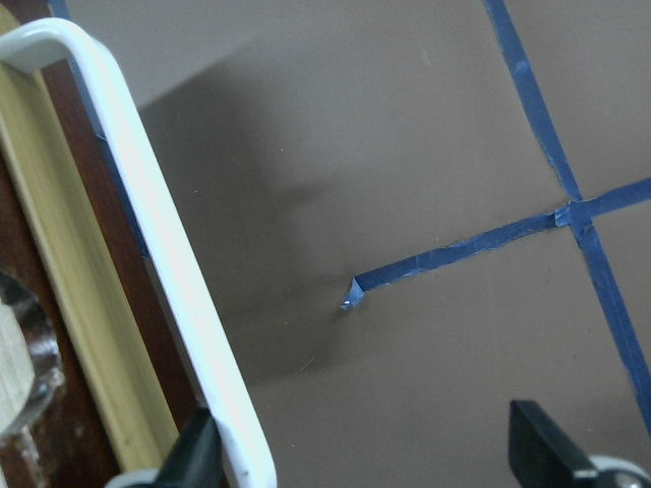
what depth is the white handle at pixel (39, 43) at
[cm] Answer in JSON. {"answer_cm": 16.1}
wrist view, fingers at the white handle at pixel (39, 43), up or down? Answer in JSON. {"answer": "up"}
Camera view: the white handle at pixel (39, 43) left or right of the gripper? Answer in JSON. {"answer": "left"}
